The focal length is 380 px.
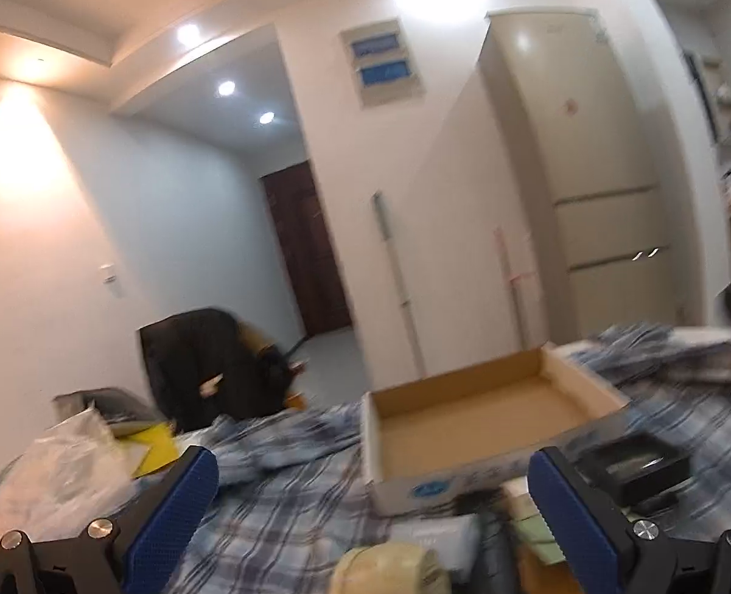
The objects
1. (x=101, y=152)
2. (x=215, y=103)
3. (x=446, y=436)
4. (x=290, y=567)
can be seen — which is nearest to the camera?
(x=290, y=567)

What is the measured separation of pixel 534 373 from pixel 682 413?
20.7 cm

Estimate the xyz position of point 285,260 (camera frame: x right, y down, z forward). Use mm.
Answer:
(-992, -470, 4600)

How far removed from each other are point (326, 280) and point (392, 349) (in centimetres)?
277.6

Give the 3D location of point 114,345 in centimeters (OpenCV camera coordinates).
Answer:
(-136.6, 22.1, 168.8)

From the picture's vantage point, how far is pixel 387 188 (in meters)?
1.77

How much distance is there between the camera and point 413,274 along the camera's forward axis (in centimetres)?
180.4

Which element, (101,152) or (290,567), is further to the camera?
(101,152)

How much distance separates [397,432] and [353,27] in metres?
2.04

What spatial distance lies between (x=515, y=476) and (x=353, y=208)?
165.7 centimetres

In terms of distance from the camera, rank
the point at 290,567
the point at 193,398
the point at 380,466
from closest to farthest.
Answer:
the point at 290,567 → the point at 380,466 → the point at 193,398

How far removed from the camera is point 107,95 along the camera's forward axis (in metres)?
1.77

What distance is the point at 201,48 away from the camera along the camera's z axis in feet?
5.75

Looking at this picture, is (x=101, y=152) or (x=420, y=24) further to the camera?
(x=101, y=152)

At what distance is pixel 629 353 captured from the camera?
1.220 ft

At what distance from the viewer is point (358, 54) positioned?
1.67m

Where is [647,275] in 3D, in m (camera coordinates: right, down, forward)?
(1.121, -0.123, 1.187)

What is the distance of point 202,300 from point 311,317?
204.5 centimetres

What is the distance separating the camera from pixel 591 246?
3.983 ft

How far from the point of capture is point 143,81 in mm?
1828

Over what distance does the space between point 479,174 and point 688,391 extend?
1.58m

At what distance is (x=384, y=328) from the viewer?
1.86 m

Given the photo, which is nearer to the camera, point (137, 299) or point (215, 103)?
point (137, 299)
